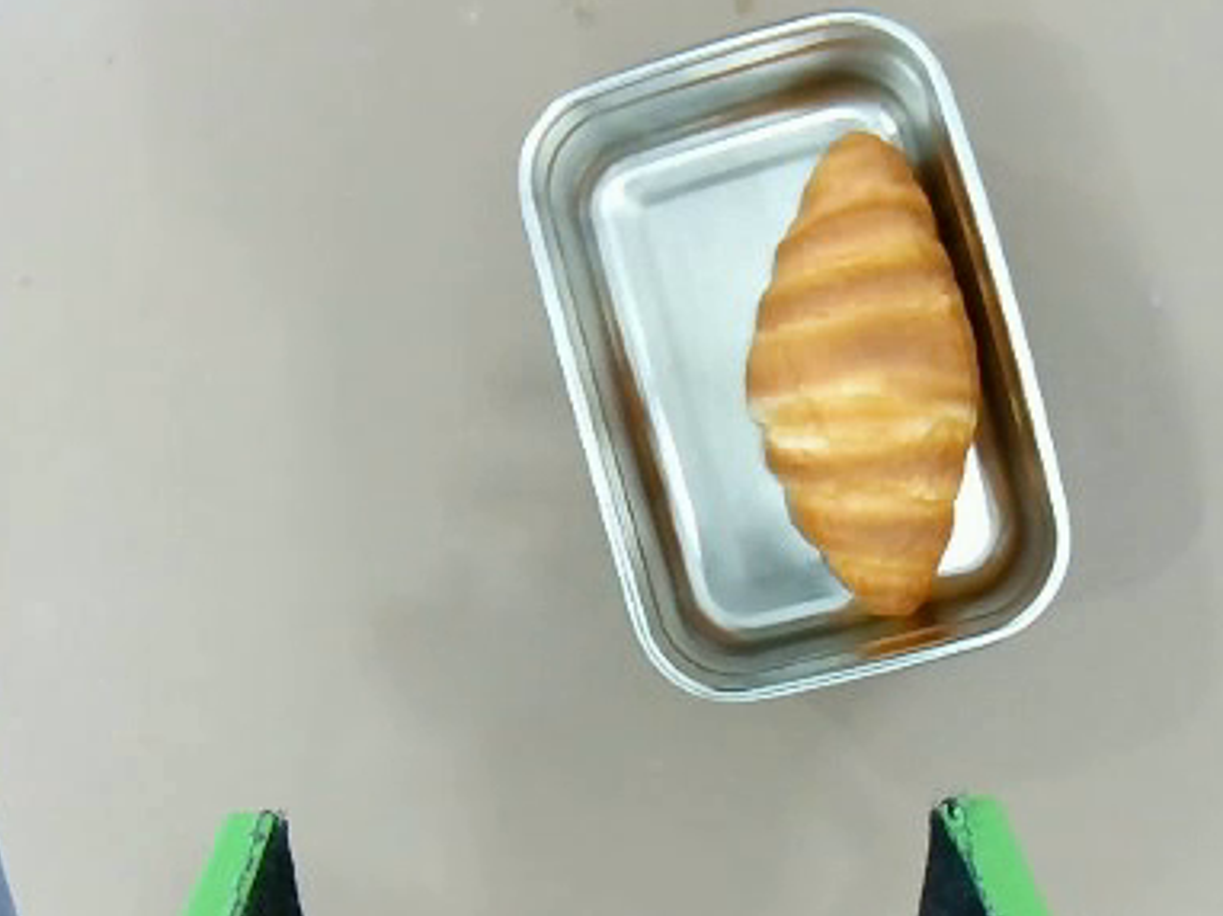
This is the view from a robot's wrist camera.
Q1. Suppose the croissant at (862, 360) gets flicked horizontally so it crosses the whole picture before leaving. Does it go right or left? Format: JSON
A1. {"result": "left"}

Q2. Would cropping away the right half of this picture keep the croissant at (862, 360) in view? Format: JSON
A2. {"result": "no"}

